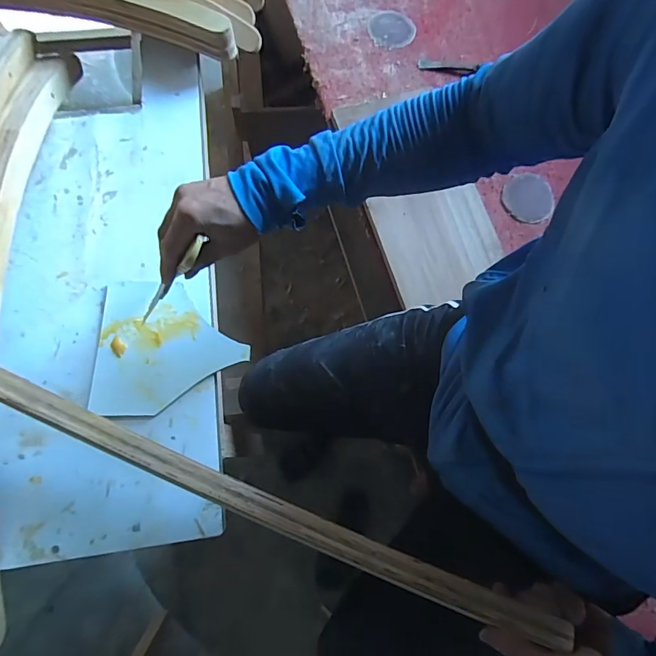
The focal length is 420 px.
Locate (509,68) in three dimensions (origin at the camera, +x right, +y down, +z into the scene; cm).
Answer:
(13.4, -19.2, 30.7)

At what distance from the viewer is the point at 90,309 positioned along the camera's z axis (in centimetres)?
59.8

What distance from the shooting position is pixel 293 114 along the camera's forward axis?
1.033 metres

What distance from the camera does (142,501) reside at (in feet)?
1.732

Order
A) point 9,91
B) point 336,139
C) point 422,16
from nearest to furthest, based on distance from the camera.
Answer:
point 336,139
point 9,91
point 422,16

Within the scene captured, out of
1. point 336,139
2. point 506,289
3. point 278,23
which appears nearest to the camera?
point 506,289

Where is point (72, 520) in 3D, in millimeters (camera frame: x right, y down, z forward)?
(-308, 233, 521)

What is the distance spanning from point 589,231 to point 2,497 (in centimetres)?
67.0

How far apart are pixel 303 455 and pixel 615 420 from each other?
3.451ft

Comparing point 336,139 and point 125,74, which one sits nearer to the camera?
point 336,139

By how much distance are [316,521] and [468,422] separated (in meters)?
0.182

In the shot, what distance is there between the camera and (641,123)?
0.620 feet

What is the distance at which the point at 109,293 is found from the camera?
598 millimetres

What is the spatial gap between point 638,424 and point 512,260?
24.8 cm

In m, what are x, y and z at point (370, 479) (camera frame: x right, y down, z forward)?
(0.119, 0.420, 1.167)

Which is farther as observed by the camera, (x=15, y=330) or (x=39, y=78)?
(x=39, y=78)

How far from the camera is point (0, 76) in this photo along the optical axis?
0.614 meters

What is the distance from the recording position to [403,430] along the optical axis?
0.553m

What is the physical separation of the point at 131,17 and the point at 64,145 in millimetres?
227

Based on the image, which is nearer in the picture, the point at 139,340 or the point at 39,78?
the point at 139,340

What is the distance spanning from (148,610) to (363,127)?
1409mm

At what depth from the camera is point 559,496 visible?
294mm

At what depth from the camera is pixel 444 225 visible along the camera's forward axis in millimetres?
699
